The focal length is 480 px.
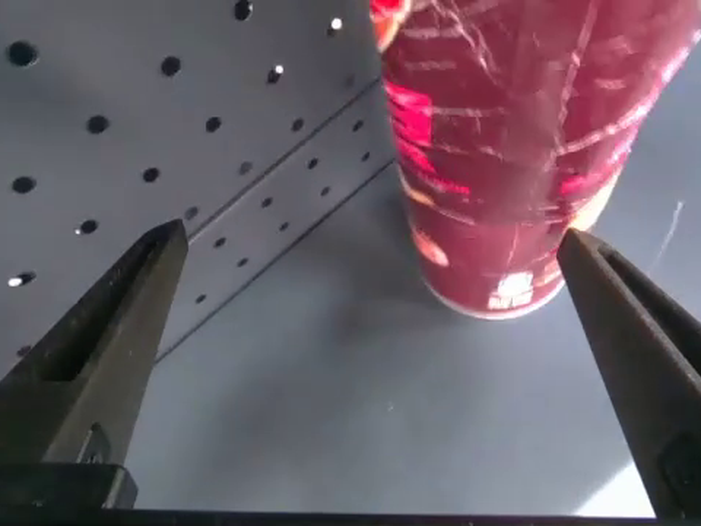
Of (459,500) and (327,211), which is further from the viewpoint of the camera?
(327,211)

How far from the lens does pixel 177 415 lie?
208 millimetres

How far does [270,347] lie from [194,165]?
0.306 feet

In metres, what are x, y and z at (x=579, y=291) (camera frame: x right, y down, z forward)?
(0.054, 0.007, 0.116)

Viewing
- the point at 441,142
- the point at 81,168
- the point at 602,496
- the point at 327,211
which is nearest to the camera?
the point at 441,142

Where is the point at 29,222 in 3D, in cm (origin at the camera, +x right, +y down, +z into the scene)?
(-8.6, -1.1, 12.7)

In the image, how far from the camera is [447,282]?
0.171 meters

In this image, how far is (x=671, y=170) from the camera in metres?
0.226

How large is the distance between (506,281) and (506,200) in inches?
1.81

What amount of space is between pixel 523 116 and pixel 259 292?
15.5 centimetres

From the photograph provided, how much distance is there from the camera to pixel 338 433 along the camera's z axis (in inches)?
7.69

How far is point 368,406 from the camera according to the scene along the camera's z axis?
0.648 feet

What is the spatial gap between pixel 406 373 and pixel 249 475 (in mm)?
76

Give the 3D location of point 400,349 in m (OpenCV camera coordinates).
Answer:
(0.021, 0.036, 0.204)

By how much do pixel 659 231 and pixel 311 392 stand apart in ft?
0.544

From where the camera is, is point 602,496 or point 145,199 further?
point 602,496

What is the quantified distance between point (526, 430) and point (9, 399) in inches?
6.67

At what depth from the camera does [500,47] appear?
0.079m

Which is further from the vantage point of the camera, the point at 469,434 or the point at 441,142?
the point at 469,434

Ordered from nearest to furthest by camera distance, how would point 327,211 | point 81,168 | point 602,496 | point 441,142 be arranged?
1. point 441,142
2. point 81,168
3. point 602,496
4. point 327,211

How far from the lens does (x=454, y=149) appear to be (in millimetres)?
106

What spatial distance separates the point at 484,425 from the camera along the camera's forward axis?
0.616 ft

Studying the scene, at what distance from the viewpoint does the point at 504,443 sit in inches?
7.26
